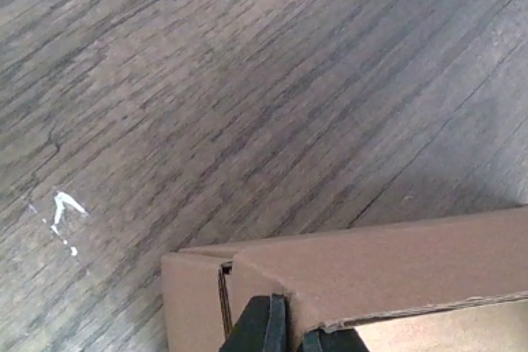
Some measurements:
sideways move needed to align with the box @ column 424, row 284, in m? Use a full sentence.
Centering the tool tip on the box @ column 424, row 284 calls for a sideways translation of 0.024 meters to the right.

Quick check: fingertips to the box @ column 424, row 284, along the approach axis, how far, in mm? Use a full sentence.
The forward offset of the box @ column 424, row 284 from the gripper's fingertips along the approach axis is 6 millimeters.

